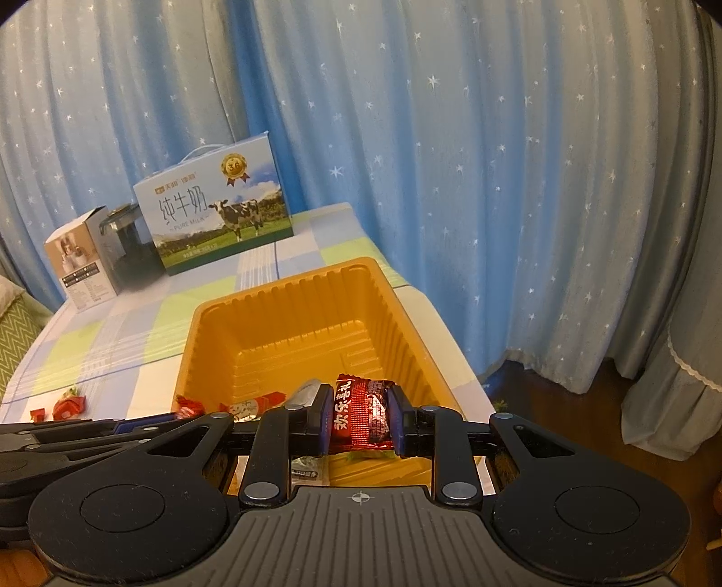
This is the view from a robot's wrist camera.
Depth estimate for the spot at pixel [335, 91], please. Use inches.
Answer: 25
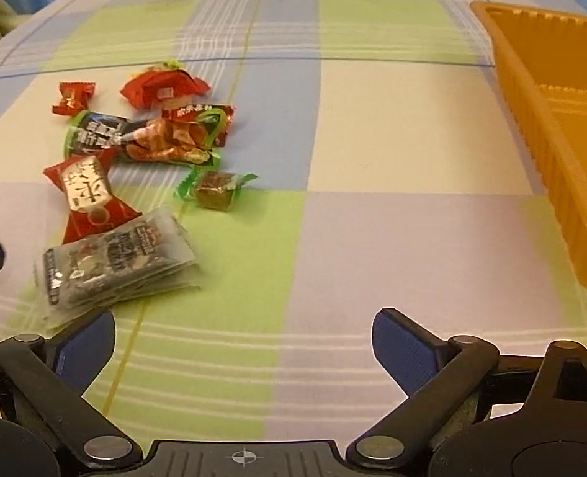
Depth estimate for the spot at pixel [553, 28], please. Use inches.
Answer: 13
